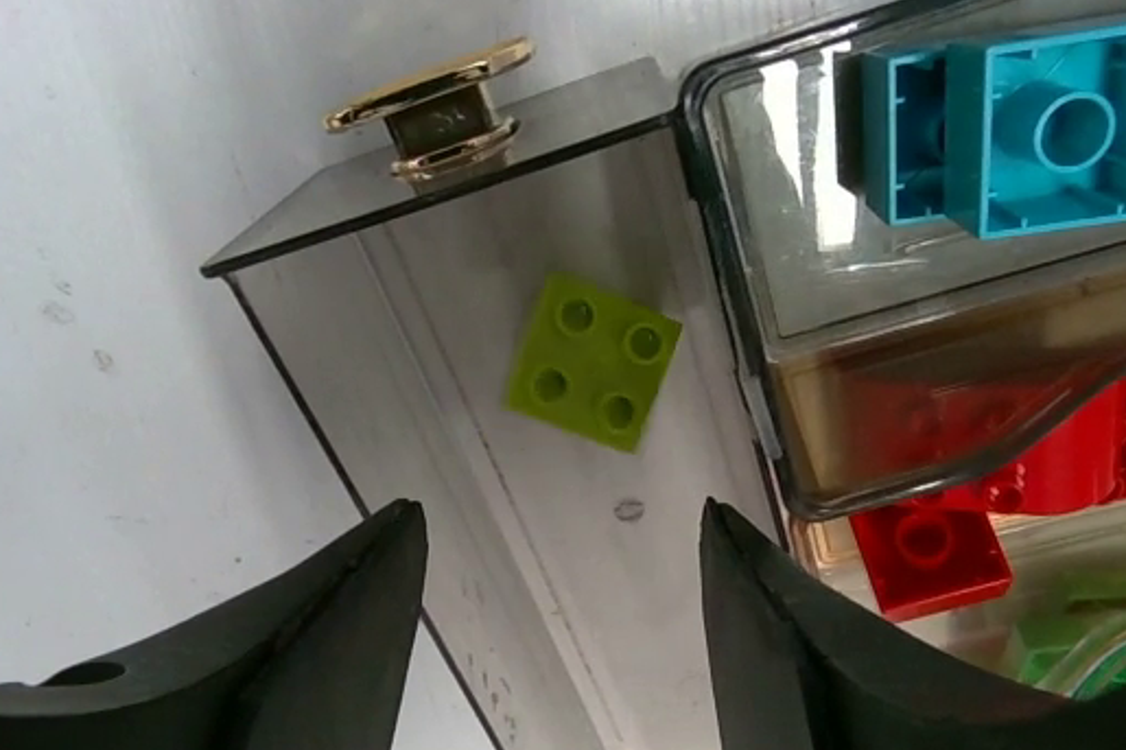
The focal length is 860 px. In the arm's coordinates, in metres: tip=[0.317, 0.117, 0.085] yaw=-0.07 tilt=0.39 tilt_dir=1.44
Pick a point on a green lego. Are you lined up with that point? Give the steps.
Green lego: pixel (593, 355)
Spot straight below the gripper: (563, 415)
Offset right in the image ≈ 0.006 m
Offset up in the image ≈ 0.011 m
Image right, in the arm's axes = (cos(yaw), sin(yaw)) = (cos(-0.07), sin(-0.07)) = (0.998, -0.070)
Image up, in the arm's axes = (-sin(yaw), cos(yaw)) = (0.070, 0.998)
Move = offset right × image right + offset up × image up = 0.006 × (0.998, -0.070) + 0.011 × (0.070, 0.998) = (0.007, 0.011) m
New position = tip + move = (0.317, 0.117) + (0.007, 0.011) = (0.324, 0.128) m
Length of the move = √(0.007² + 0.011²) = 0.013 m
Lined up (within 0.02 m)? 0.013 < 0.02, so yes
